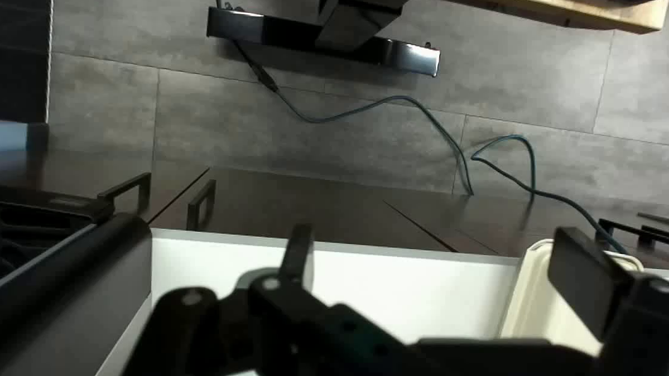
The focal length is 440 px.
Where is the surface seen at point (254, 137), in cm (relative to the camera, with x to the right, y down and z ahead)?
(-22.4, -14.1, 124.4)

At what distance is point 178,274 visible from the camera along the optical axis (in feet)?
1.497

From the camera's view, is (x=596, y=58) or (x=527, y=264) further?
(x=596, y=58)

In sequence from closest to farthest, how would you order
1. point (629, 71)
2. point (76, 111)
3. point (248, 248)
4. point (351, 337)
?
1. point (351, 337)
2. point (248, 248)
3. point (76, 111)
4. point (629, 71)

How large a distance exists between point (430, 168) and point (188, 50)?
0.757 metres

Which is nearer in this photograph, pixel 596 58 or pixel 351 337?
pixel 351 337

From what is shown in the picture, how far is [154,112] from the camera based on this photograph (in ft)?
3.931

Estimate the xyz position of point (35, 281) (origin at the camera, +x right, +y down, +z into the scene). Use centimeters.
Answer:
(-17.1, 5.4, 25.8)

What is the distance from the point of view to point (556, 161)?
1.408m

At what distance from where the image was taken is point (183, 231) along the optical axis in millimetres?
461

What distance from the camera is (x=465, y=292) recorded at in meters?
0.509

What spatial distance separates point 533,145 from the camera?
4.554ft

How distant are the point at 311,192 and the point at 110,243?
0.601 metres

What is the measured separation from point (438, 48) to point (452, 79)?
0.101 metres

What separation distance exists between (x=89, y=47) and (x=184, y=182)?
0.598m

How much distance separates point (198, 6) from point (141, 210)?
793 millimetres

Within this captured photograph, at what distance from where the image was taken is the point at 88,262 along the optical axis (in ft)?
1.010

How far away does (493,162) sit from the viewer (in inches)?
54.12

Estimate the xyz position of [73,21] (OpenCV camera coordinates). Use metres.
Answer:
(-0.657, -0.419, 1.140)

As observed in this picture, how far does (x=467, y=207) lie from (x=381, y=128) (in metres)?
0.382

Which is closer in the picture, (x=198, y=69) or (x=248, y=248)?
(x=248, y=248)

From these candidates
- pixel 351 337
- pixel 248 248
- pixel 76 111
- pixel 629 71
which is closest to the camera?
pixel 351 337

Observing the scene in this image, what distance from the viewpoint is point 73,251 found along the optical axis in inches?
12.20
